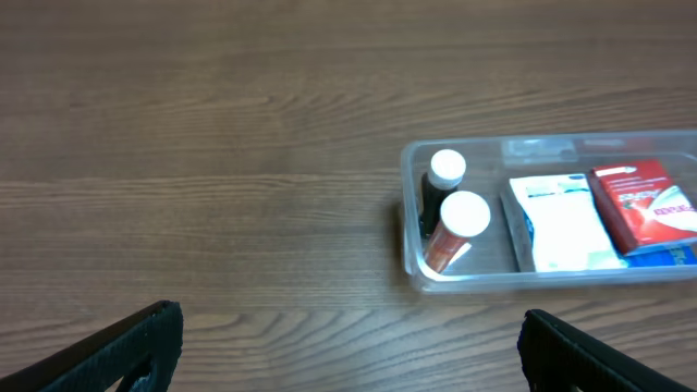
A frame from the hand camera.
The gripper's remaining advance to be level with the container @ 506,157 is 26 centimetres.
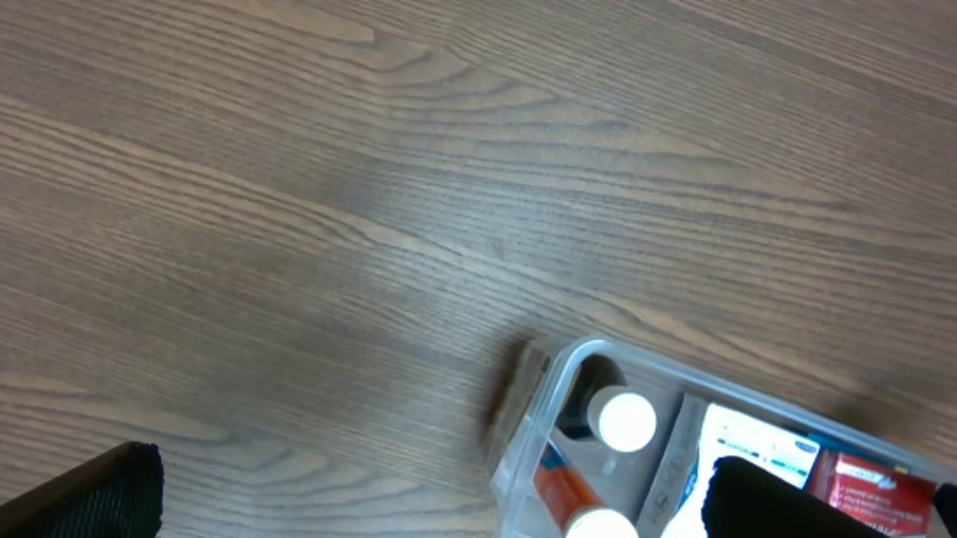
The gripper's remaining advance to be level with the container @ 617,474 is 23 centimetres.
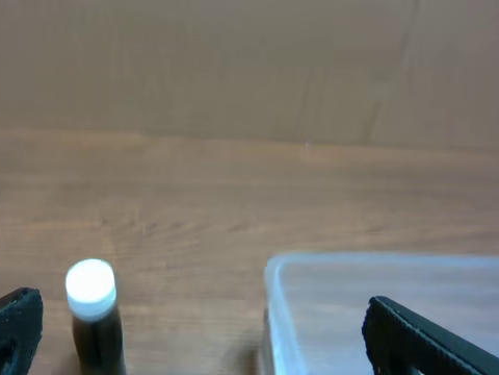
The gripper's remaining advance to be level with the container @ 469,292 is 15 centimetres.
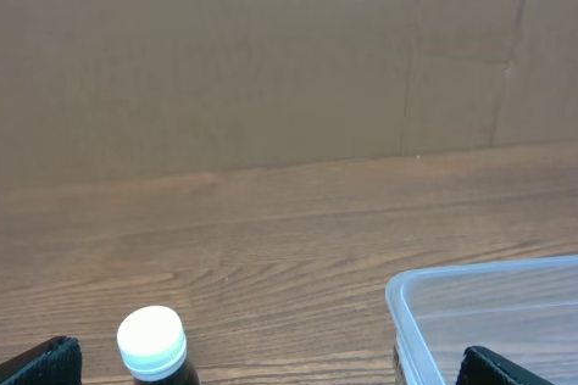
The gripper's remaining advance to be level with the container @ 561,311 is 12 centimetres.
